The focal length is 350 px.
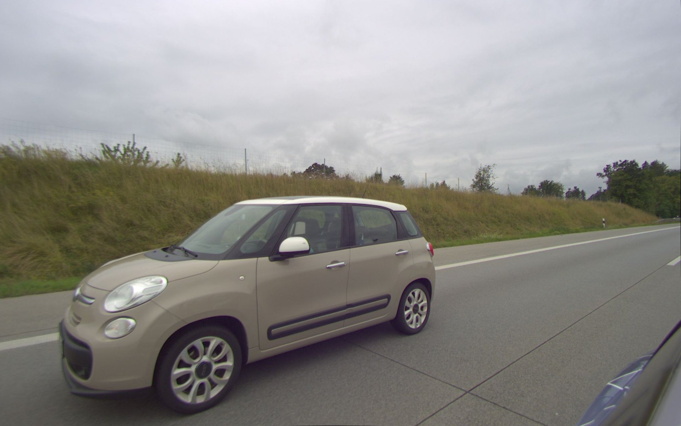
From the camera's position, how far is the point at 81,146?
13241 mm

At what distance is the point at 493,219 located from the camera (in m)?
27.7

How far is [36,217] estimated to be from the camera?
1015 centimetres

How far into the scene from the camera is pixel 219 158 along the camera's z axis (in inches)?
654

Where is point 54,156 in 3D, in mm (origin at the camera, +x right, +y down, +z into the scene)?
(-9670, -1747, 12101)

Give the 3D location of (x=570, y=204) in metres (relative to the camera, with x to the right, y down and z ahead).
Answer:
(30.16, -0.55, 45.29)

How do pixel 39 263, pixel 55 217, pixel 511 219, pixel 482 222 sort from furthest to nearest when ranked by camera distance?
pixel 511 219
pixel 482 222
pixel 55 217
pixel 39 263

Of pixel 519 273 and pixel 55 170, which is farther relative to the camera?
pixel 55 170

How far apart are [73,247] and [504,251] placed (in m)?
14.0

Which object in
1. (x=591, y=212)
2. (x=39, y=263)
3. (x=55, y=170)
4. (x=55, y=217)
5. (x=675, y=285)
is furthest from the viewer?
(x=591, y=212)

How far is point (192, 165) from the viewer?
15.7m

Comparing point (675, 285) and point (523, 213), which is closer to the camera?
point (675, 285)

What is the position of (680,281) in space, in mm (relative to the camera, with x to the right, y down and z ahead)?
(7413, 1501, 7575)

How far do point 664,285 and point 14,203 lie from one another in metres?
16.3

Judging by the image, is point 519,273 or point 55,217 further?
point 55,217

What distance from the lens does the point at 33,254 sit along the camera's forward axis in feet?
30.1

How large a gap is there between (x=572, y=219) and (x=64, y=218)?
45.3 m

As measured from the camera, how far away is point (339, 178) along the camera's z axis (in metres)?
21.5

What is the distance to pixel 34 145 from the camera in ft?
39.3

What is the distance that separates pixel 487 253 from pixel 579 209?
41.9m

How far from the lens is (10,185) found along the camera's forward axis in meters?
10.6

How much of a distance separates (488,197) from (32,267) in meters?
32.2

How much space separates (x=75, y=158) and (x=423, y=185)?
71.3 feet
